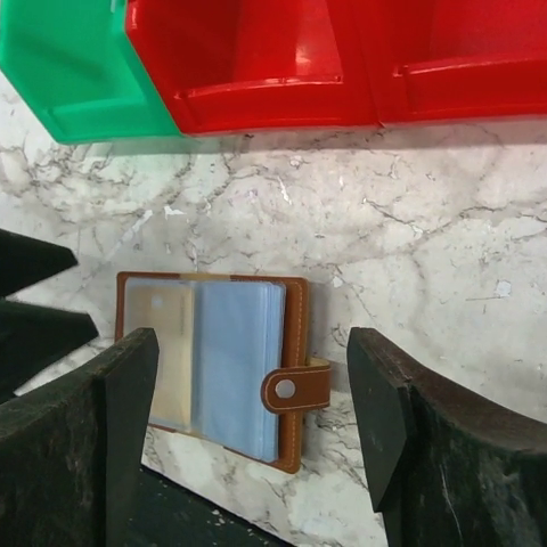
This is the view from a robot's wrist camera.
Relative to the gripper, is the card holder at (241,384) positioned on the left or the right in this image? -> left
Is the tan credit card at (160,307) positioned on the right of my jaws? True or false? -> false
